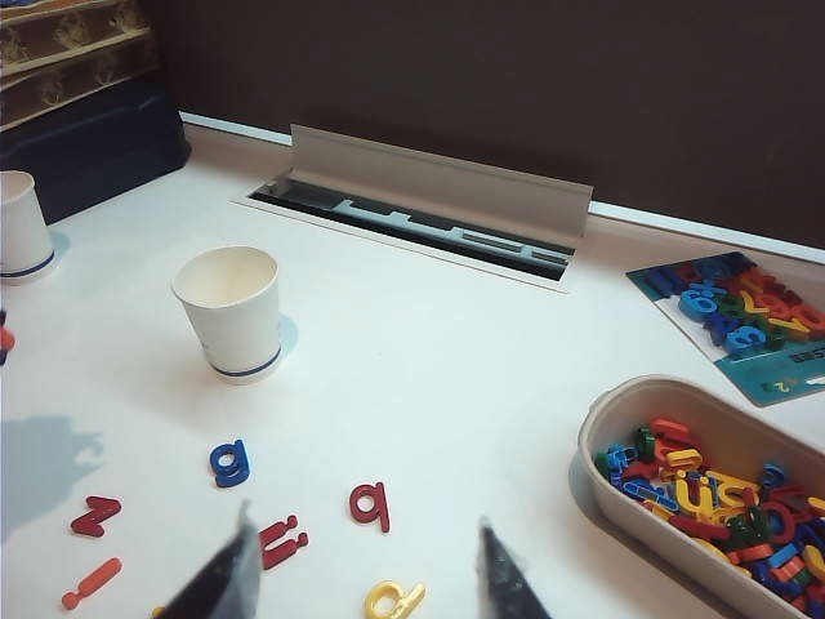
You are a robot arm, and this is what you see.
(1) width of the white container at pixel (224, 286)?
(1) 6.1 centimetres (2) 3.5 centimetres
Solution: (1) 6.1 centimetres
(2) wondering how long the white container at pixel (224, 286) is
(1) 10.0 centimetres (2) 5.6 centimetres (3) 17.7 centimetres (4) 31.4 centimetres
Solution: (1) 10.0 centimetres
